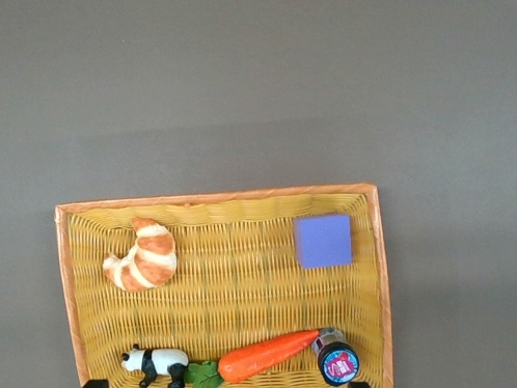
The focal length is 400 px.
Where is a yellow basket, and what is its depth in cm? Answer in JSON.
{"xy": [240, 291], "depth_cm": 55.5}
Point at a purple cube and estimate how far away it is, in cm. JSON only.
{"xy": [323, 238], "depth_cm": 48.6}
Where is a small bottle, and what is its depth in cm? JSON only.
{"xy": [338, 363], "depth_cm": 47.6}
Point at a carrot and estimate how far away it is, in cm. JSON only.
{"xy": [244, 362], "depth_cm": 53.3}
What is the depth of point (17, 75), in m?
0.530
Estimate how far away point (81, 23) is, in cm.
52.4
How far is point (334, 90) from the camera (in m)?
0.534
